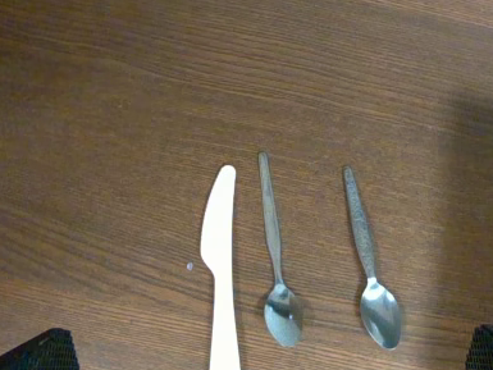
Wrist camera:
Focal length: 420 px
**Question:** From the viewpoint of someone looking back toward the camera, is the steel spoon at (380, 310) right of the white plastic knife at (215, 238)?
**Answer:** no

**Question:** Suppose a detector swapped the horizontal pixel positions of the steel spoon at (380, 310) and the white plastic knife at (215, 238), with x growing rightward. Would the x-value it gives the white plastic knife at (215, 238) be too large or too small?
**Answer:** too large

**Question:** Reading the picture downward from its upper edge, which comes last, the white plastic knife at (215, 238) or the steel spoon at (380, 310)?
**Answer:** the steel spoon

